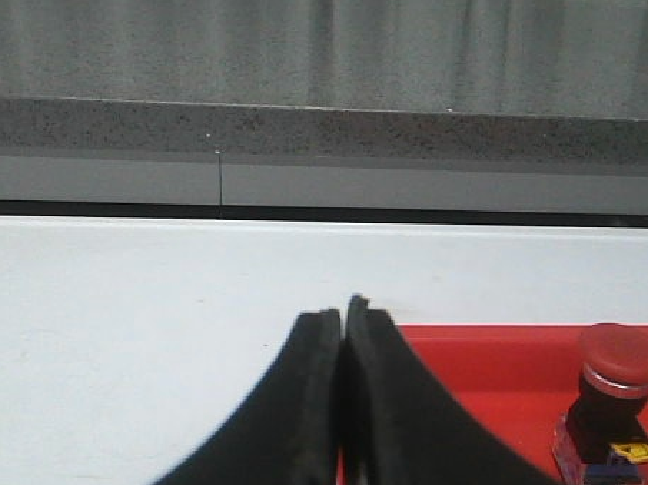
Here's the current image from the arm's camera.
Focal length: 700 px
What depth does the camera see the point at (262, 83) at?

57.5 centimeters.

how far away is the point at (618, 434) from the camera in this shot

31.1 centimeters.

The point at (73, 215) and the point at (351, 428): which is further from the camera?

The point at (73, 215).

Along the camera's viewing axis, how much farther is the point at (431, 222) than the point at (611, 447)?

27.7 centimeters.

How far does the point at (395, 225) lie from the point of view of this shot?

57.2 centimeters.

